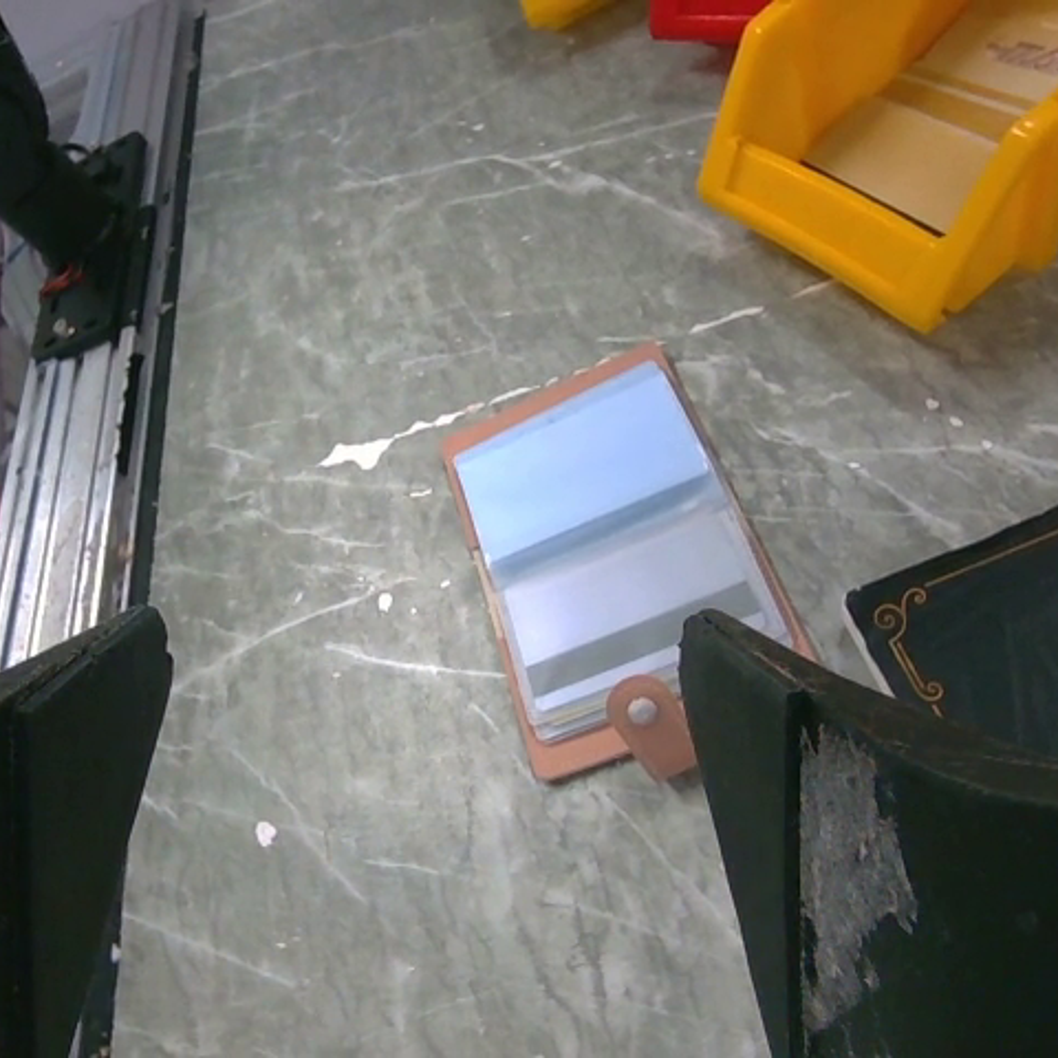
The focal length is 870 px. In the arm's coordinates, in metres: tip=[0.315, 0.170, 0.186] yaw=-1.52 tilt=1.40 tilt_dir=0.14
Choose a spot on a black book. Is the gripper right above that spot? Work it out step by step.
Black book: at (1008, 633)
Going straight down, the gripper lands at: (663, 802)
Gap right in the image ≈ 0.110 m
Gap up in the image ≈ 0.037 m
Image right, in the arm's axes = (cos(yaw), sin(yaw)) = (cos(-1.52), sin(-1.52)) = (0.051, -0.999)
Image up, in the arm's axes = (-sin(yaw), cos(yaw)) = (0.999, 0.051)
Move = gap right × image right + gap up × image up = 0.110 × (0.051, -0.999) + 0.037 × (0.999, 0.051) = (0.043, -0.108) m
Goal = tip + move = (0.315, 0.170) + (0.043, -0.108) = (0.358, 0.062) m
Distance to move = √(0.043² + (-0.108)²) = 0.116 m
Lined up (within 0.02 m)? 0.116 ≥ 0.02, so no
